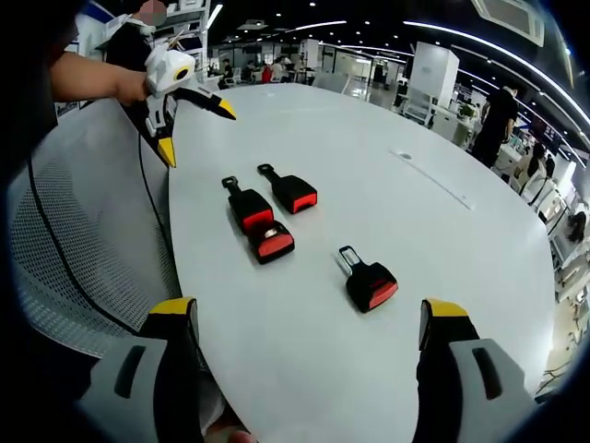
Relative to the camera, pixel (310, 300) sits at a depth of 22 centimeters.
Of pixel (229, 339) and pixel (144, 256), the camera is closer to pixel (229, 339).
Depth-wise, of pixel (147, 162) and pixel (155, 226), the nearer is pixel (155, 226).
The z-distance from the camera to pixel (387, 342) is 18 centimeters.
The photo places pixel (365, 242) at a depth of 29 centimeters.
